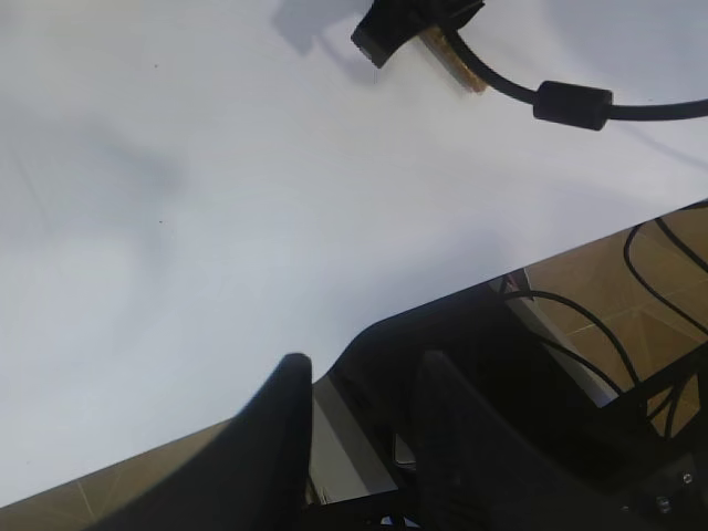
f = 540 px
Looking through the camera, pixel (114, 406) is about 13 in away.
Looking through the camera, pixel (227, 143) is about 13 in away.
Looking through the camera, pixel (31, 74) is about 12 in away.
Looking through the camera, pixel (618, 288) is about 51 in away.
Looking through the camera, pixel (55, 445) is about 13 in away.
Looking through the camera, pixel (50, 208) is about 12 in away.
